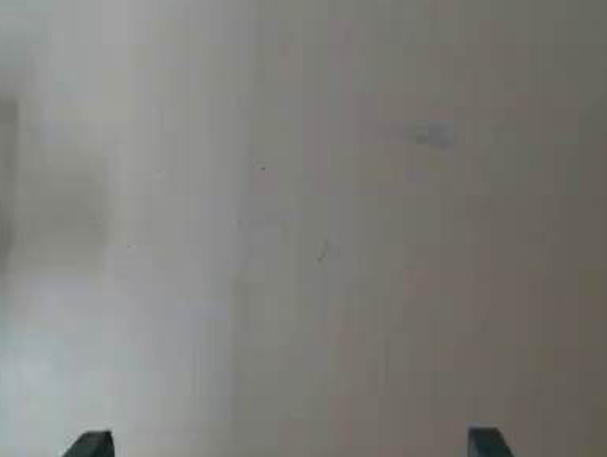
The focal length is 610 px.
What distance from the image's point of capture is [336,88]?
574 millimetres

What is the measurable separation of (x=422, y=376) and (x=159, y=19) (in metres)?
0.428

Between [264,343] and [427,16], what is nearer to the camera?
[427,16]

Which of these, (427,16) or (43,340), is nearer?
(427,16)

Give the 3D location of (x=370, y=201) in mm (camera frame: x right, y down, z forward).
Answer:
(65, -25, 577)

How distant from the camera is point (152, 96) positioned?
59.5 centimetres

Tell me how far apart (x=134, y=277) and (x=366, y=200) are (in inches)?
9.49

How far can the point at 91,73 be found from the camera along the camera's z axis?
600mm

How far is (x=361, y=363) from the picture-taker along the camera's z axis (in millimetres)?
588

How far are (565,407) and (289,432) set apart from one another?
0.267 meters

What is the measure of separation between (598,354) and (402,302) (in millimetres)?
191

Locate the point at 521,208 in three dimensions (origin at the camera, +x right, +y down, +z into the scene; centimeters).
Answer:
(20.5, -1.9, 56.1)

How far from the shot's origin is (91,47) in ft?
1.965

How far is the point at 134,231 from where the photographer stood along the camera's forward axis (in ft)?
1.986

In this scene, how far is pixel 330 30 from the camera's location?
57.1 centimetres

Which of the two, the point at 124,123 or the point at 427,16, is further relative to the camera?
the point at 124,123

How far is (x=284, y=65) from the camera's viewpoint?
0.578 meters

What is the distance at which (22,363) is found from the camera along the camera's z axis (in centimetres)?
62.8

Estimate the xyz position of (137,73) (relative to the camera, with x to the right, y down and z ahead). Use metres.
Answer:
(-0.161, -0.151, 0.595)

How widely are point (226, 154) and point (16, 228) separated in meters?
0.227

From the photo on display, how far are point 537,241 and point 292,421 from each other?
294mm
